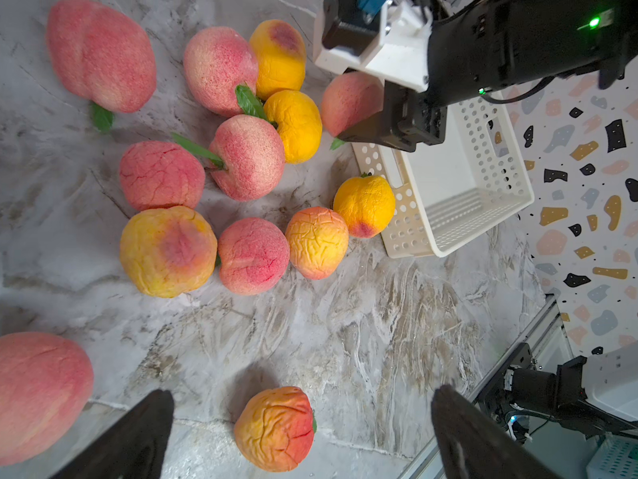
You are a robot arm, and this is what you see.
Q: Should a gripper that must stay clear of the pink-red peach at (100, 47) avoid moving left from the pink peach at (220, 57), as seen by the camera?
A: yes
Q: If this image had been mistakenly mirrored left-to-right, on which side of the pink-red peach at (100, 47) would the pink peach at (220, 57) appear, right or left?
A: left
